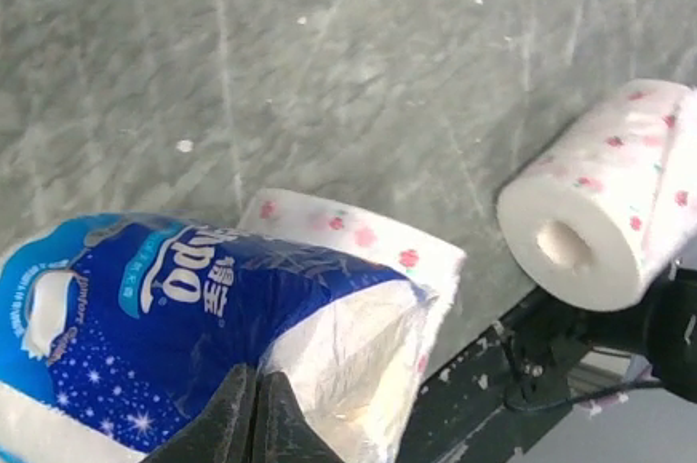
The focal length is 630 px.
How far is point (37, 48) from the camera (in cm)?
28.2
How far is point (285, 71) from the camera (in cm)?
34.4
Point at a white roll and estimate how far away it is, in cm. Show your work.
Pixel: (598, 214)
Endpoints: (566, 133), (682, 248)
Span in the image = sqrt((682 - 566)**2 + (248 - 133)**2) = 163 px
True span ~ 10.3 cm
Distance = focal length * true span / span in the image = 630 * 10.3 / 163 = 39.8 cm
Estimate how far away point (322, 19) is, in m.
0.349
